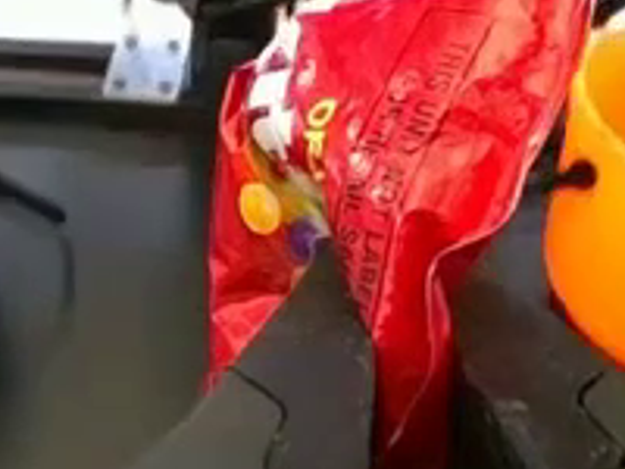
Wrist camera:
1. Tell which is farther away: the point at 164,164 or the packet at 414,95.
The point at 164,164
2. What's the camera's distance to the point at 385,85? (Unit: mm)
96 millimeters
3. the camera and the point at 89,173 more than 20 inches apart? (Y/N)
Y
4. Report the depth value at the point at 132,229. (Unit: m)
0.578 meters
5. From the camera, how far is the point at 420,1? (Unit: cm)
9.9 centimeters
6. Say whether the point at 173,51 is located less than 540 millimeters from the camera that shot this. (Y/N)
N
